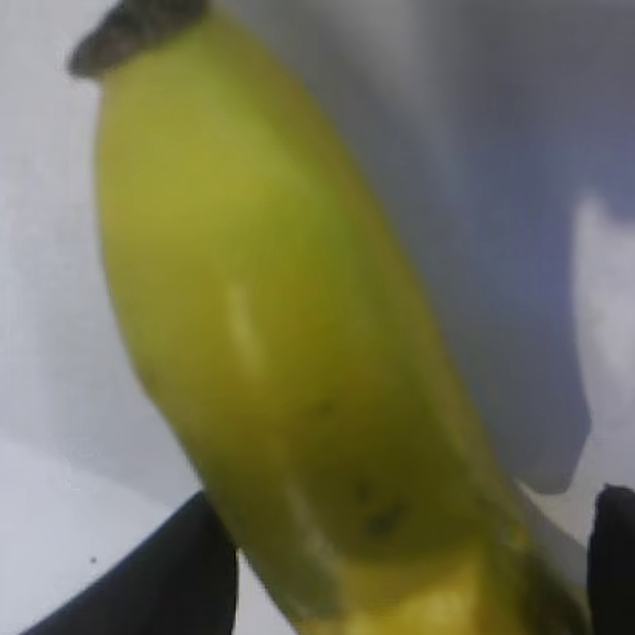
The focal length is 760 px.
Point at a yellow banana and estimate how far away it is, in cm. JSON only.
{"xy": [284, 346], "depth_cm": 7.4}
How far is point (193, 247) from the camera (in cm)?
7.1
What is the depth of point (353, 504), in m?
0.082
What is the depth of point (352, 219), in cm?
7.5
